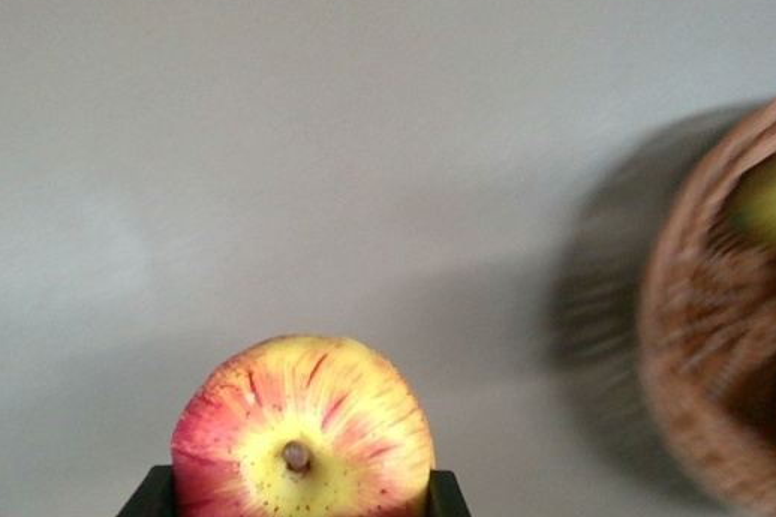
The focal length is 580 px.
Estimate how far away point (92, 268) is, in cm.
35.3
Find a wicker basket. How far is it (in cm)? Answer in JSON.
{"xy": [725, 325], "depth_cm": 33.1}
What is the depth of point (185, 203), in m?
0.35
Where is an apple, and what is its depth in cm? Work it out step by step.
Pixel: (301, 450)
Edges: (174, 475), (429, 475)
Apparent size = 429 - 174 = 255 px
True size ≈ 6.3 cm
Depth = focal length × true size / apparent size = 580 × 6.3 / 255 = 14.3 cm
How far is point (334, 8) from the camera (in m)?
0.33
